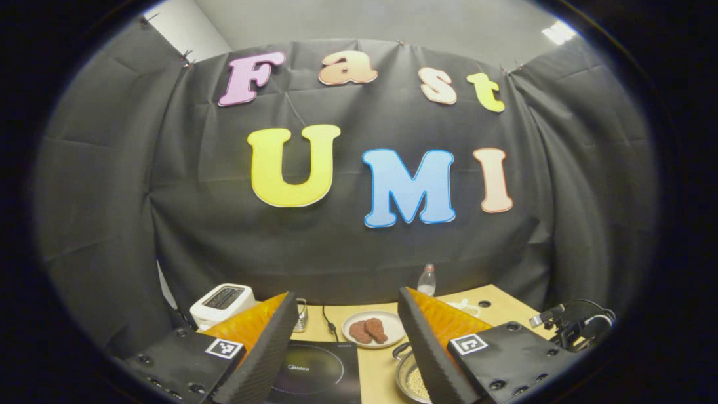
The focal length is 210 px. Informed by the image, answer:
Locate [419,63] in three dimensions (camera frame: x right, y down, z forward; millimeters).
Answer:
(326, -782, 803)

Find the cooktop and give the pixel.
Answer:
(314, 379)

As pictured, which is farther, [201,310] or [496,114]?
[496,114]

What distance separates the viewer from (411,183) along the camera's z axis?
2.483 ft

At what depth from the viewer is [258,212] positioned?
2.298ft

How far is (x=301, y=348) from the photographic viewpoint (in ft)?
1.371

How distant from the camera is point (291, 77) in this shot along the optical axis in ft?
2.438

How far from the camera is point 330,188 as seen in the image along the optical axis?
734mm

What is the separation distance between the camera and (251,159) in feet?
2.273

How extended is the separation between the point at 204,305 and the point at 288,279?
1.225 feet

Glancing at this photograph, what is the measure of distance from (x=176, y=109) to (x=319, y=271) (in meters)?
1.147

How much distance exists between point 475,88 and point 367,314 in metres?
1.269

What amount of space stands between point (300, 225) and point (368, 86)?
704mm

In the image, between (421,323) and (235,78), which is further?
(235,78)

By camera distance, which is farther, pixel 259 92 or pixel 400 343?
pixel 259 92

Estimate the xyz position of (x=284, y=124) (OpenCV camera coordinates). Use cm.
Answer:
(-28.2, -34.4, 72.5)

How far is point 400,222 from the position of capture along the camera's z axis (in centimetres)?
76.0

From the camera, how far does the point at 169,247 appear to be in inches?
25.37
